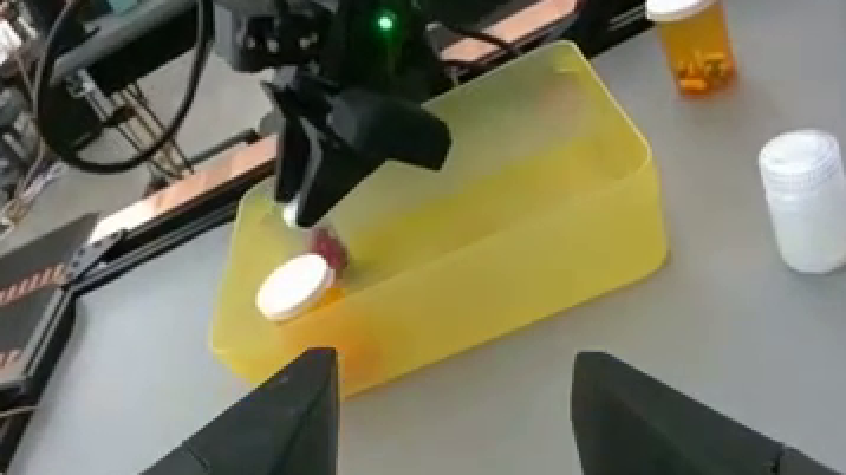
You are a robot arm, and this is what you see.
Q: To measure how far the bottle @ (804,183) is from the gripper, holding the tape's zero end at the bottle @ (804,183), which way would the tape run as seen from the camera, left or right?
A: left
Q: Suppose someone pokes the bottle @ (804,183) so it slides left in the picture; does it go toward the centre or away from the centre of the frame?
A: toward the centre
